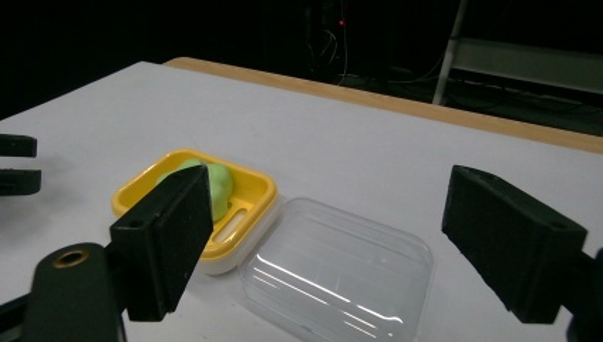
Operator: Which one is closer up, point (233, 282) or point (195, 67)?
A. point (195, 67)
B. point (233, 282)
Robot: B. point (233, 282)
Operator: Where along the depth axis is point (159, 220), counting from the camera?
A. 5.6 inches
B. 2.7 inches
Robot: B. 2.7 inches
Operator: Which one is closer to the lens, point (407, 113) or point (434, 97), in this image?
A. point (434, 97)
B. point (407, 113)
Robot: B. point (407, 113)
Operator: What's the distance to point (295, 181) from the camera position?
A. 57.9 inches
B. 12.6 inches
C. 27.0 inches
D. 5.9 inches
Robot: B. 12.6 inches
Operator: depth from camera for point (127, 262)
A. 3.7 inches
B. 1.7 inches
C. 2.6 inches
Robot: C. 2.6 inches
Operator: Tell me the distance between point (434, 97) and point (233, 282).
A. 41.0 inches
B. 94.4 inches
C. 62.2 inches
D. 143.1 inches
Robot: C. 62.2 inches
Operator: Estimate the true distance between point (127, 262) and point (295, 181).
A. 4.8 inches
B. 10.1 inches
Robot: B. 10.1 inches
